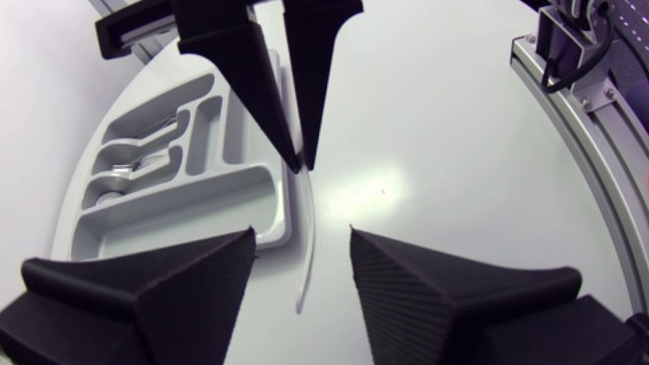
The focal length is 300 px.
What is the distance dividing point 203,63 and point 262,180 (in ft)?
1.174

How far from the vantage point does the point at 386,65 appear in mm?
354

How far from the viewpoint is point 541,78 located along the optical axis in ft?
0.767

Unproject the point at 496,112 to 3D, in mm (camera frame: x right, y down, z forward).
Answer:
(179, -69, 272)

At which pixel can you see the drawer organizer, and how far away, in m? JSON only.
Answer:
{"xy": [189, 196], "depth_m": 0.331}

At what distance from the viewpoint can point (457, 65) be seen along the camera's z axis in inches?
12.44

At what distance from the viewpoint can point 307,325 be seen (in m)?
0.243

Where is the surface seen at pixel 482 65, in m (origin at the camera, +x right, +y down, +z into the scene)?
(0.187, -0.133, 0.304)

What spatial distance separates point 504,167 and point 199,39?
26.3cm

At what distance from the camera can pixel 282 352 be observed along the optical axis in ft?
0.779

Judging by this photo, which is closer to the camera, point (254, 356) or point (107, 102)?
point (254, 356)

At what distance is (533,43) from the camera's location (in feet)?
0.796

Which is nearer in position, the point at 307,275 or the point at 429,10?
the point at 307,275

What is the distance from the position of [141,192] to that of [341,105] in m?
0.267

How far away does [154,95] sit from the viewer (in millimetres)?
429

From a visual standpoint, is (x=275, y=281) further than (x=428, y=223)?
Yes

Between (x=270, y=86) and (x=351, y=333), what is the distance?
203 mm

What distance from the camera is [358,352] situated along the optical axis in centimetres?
21.9
